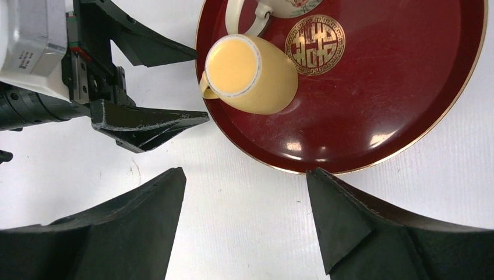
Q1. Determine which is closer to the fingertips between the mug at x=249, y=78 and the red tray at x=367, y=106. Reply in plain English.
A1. The mug, it's closer.

